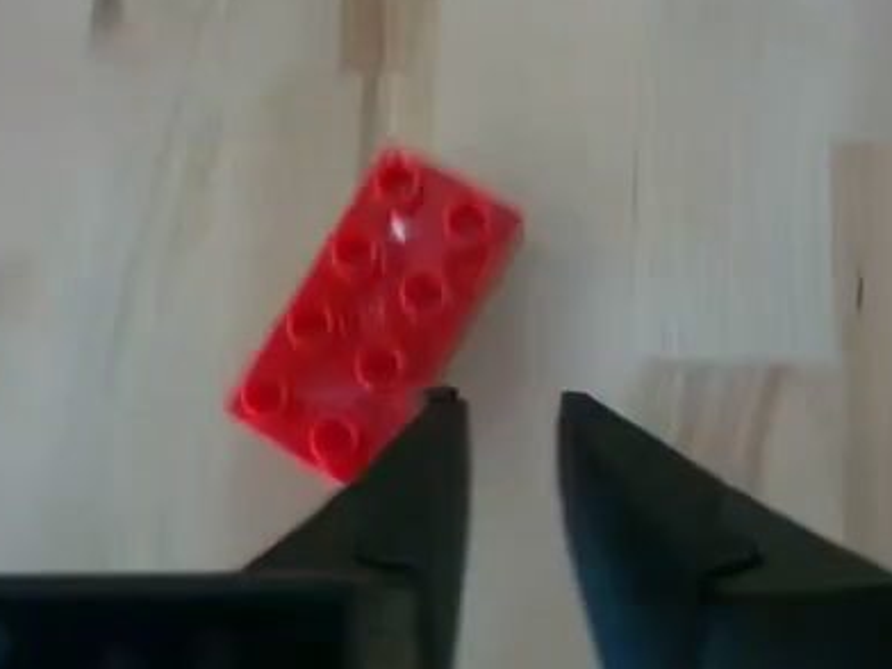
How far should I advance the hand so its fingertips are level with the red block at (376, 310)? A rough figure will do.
4 cm.
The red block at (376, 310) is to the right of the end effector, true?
No.
